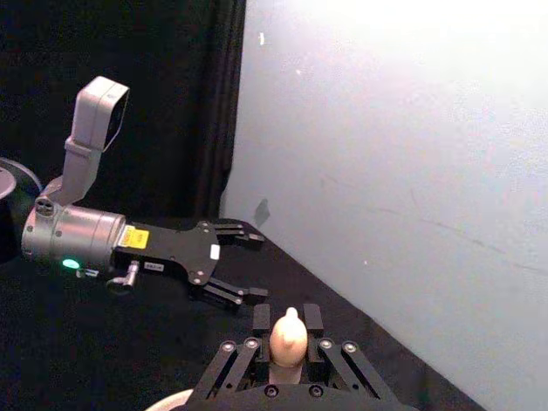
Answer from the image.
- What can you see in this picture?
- There are two robot grippers, a camera mounted on one arm, a pale rounded object, a black cloth-like surface, a dark curtain and a pale wall.
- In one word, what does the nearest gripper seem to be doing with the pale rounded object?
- Holding
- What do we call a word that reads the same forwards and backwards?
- A word that reads the same both ways is called a palindrome.
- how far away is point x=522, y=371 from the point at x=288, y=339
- Best guess: 14.4 inches.
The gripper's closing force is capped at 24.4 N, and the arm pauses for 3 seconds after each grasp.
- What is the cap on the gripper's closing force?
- The closing force is capped at 24.4 N.
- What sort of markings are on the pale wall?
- Faint scuffs and a dark smudge
